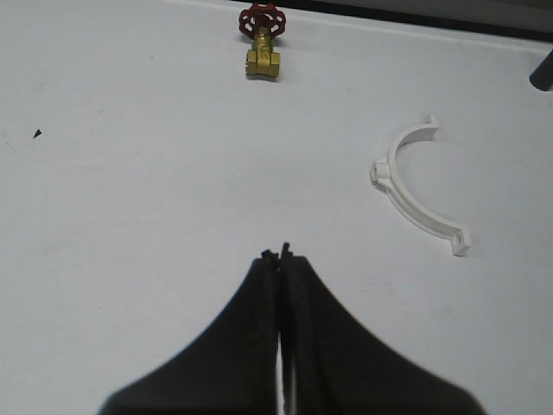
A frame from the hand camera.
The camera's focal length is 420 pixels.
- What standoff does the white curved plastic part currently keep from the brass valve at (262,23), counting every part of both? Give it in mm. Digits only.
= 139
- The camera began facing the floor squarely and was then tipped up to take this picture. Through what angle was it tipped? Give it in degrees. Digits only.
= 32
